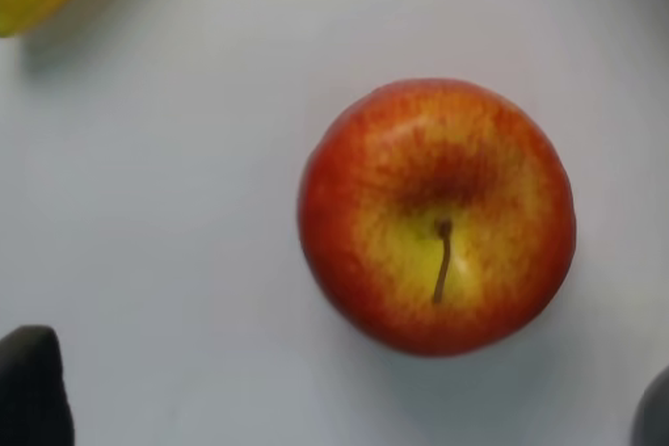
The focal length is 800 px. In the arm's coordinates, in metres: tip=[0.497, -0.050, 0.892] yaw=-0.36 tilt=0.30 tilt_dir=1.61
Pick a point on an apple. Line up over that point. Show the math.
Apple: at (436, 210)
Where the gripper would land: (391, 213)
Gap right in the image ≈ 0.012 m
Gap up in the image ≈ -0.001 m
Image right, in the arm's axes = (cos(yaw), sin(yaw)) = (cos(-0.36), sin(-0.36)) = (0.936, -0.352)
Image up, in the arm's axes = (-sin(yaw), cos(yaw)) = (0.352, 0.936)
Move = gap right × image right + gap up × image up = 0.012 × (0.936, -0.352) + (-0.001) × (0.352, 0.936) = (0.011, -0.005) m
New position = tip + move = (0.497, -0.050) + (0.011, -0.005) = (0.508, -0.055) m
Distance to move = √(0.011² + (-0.005)²) = 0.012 m
Already lined up (within 0.02 m)? 0.012 < 0.02, so yes
